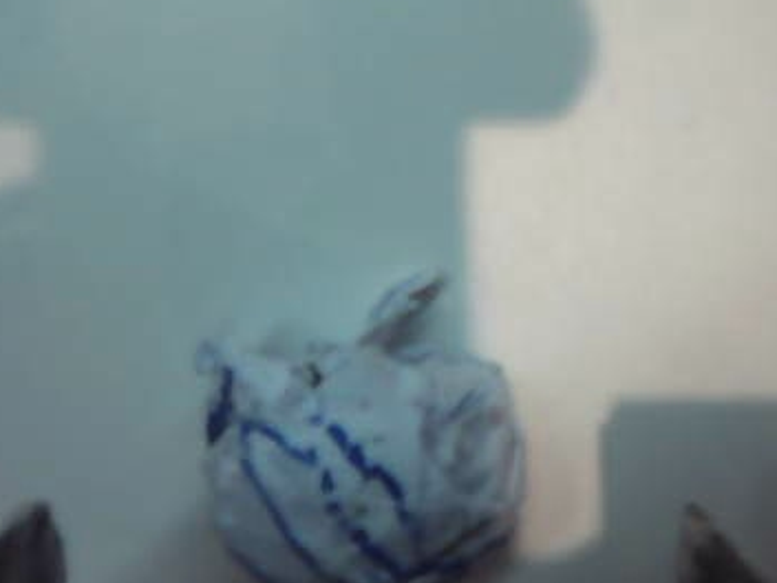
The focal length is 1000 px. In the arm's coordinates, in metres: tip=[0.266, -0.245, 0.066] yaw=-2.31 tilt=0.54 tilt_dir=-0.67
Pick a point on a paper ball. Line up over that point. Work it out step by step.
Paper ball: at (360, 469)
Spot straight below the gripper: (374, 517)
Offset right in the image ≈ -0.002 m
Offset up in the image ≈ 0.005 m
Image right, in the arm's axes = (cos(yaw), sin(yaw)) = (cos(-2.31), sin(-2.31)) = (-0.674, -0.739)
Image up, in the arm's axes = (-sin(yaw), cos(yaw)) = (0.739, -0.674)
Move = offset right × image right + offset up × image up = -0.002 × (-0.674, -0.739) + 0.005 × (0.739, -0.674) = (0.005, -0.002) m
New position = tip + move = (0.266, -0.245) + (0.005, -0.002) = (0.271, -0.247) m
Length of the move = √(0.005² + (-0.002)²) = 0.005 m
Lined up already (within 0.02 m)? 0.005 < 0.02, so yes
